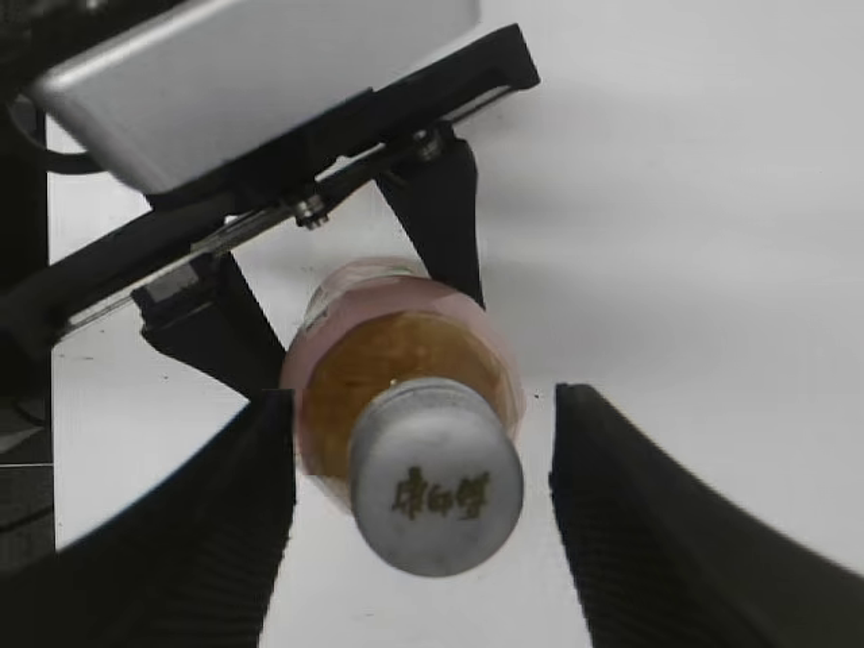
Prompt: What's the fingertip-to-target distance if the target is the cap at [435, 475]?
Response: 0.3 in

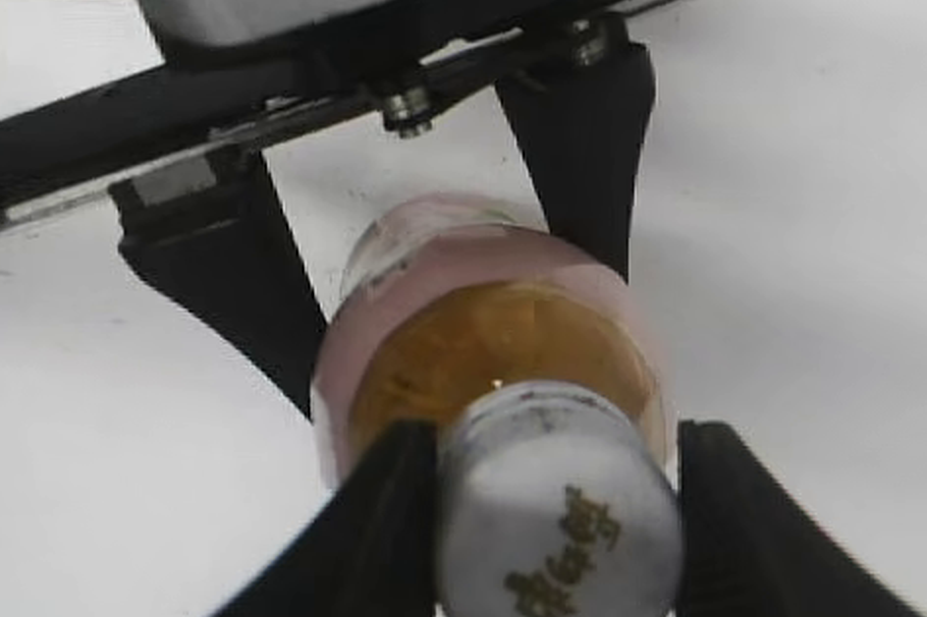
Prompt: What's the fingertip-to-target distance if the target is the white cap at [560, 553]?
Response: 0.4 in

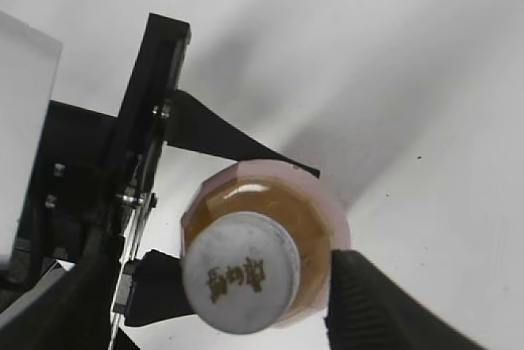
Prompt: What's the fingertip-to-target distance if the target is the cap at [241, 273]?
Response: 0.4 in

